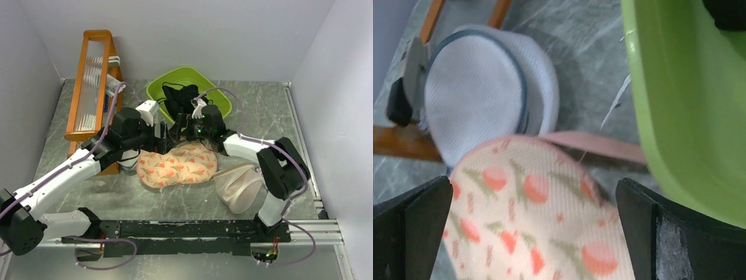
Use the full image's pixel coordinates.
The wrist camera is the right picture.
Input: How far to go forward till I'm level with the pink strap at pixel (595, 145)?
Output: 7.9 centimetres forward.
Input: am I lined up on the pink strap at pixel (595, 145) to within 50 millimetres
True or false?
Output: false
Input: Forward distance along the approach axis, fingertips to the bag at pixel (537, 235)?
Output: 1.2 centimetres or so.
